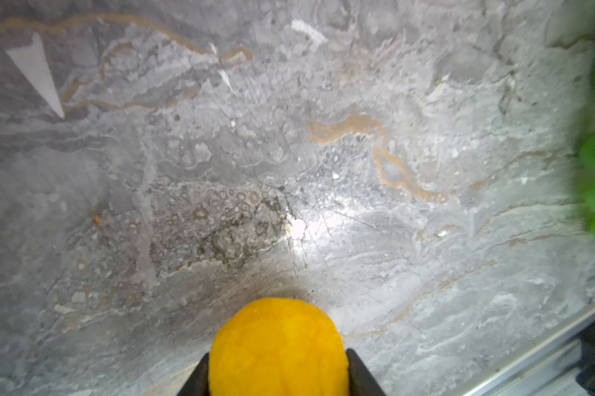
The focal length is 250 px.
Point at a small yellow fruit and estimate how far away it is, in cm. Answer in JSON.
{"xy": [279, 363], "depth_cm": 7.2}
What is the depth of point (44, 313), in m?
0.090
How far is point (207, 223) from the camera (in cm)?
9.4
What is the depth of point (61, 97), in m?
0.074
